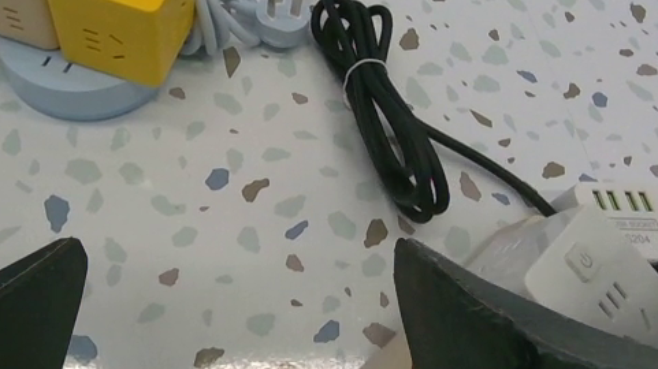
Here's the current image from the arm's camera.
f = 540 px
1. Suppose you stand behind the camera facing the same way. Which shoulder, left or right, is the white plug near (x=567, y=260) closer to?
Right.
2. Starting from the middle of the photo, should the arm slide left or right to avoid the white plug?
Left.
